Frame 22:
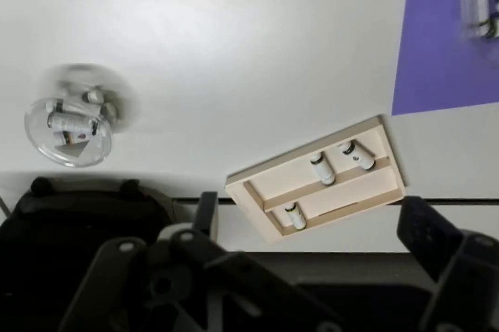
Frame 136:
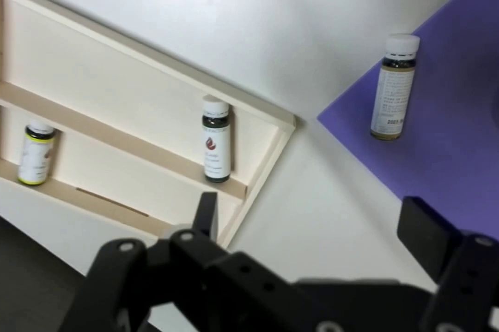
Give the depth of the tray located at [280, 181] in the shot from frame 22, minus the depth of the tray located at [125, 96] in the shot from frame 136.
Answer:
336 mm
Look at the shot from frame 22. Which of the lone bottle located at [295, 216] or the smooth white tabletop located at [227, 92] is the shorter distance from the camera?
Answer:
the smooth white tabletop
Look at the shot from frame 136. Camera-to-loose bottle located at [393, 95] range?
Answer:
262 mm
